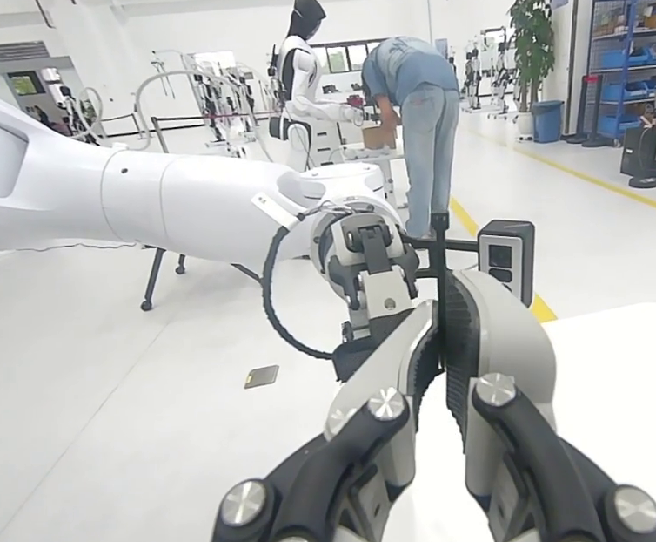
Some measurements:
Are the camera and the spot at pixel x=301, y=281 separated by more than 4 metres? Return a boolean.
False
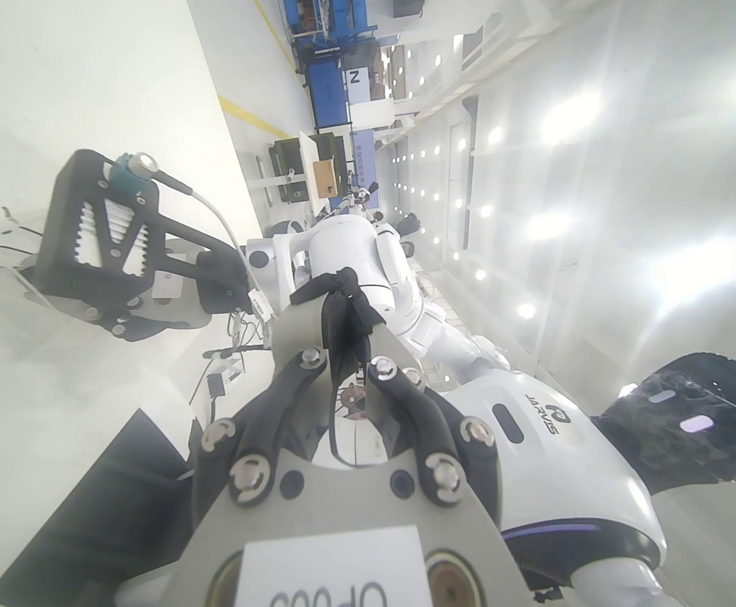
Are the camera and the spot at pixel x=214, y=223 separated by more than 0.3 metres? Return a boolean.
True
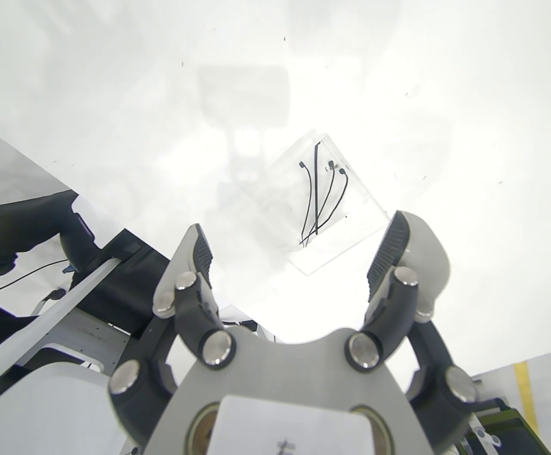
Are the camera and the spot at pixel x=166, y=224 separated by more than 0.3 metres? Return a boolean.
False
